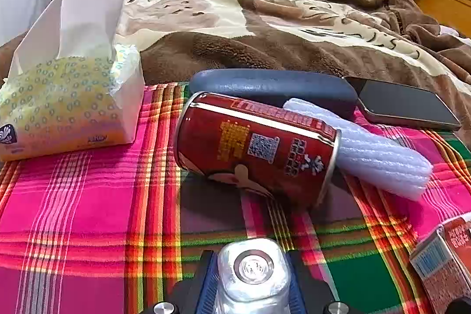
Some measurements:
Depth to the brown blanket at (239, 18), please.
60.5cm
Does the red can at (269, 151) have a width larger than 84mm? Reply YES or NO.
NO
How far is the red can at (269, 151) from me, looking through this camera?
12.8cm
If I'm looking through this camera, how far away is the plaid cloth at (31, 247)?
11.8cm
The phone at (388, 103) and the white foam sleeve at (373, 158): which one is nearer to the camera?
The white foam sleeve
